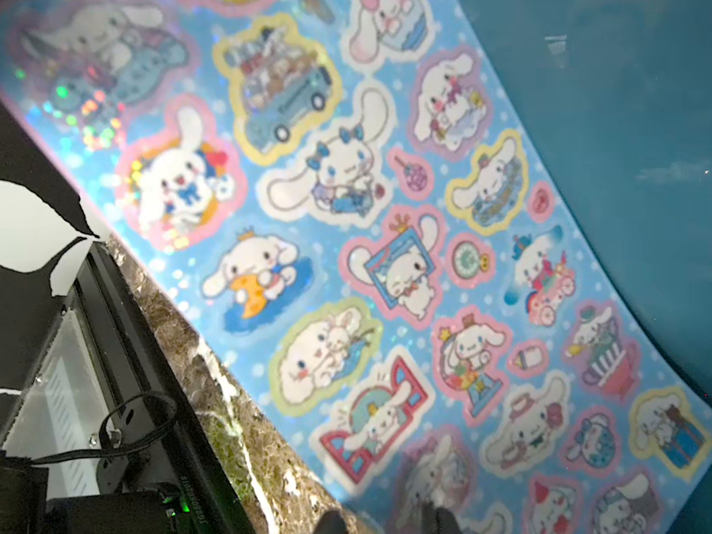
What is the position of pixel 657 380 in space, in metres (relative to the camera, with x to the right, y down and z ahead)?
(0.087, 0.030, 0.125)

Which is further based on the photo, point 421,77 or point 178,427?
point 178,427

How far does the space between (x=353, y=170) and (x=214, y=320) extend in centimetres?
4.1

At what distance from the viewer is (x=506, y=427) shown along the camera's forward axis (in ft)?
0.37

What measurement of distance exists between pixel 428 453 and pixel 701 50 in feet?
0.32

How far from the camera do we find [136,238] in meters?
0.08

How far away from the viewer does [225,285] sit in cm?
8.7

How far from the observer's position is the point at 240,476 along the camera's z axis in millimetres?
247

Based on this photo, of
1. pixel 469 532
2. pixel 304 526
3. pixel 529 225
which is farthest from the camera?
pixel 304 526

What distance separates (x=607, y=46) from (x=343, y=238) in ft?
0.23

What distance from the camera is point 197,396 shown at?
29.1 centimetres

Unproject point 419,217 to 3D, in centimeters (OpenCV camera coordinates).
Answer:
(1.6, -1.1, 10.8)

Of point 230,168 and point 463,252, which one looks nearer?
point 230,168

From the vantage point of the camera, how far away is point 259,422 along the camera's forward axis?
0.25 m

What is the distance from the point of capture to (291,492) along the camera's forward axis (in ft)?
0.73

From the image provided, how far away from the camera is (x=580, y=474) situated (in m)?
0.12

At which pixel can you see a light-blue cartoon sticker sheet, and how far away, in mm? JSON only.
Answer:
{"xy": [370, 237], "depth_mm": 101}

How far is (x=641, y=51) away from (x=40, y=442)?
0.50 metres
